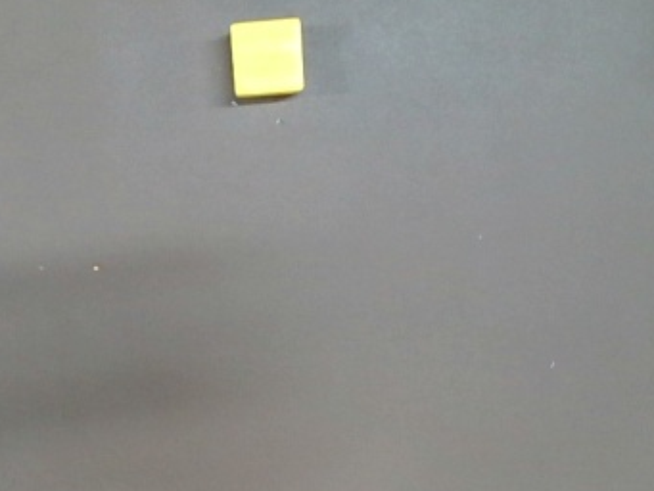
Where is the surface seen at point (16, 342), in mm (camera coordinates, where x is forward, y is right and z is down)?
(599, -262, 81)

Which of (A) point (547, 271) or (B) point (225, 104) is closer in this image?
(B) point (225, 104)

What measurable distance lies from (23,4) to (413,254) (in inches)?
14.21

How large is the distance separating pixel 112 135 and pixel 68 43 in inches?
2.99

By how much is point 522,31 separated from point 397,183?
0.476ft

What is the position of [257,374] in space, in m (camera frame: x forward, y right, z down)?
(0.623, -0.059, 0.110)

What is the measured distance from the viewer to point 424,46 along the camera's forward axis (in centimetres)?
59.9

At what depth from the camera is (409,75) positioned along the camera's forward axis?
600 mm

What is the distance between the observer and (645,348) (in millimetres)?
651

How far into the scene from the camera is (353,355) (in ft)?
2.061

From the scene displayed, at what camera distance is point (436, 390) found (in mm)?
640

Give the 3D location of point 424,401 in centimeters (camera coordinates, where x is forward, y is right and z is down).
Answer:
(64.0, 8.3, 13.5)

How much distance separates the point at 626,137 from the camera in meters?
0.623

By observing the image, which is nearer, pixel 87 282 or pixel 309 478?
pixel 87 282

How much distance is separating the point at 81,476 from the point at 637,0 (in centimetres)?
59.1

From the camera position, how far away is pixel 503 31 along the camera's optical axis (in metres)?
0.603

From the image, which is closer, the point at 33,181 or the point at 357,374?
the point at 33,181

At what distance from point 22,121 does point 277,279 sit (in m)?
0.238

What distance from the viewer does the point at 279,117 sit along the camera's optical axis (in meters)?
0.595

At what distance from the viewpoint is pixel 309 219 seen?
1.996 feet

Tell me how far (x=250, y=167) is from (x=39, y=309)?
0.212m
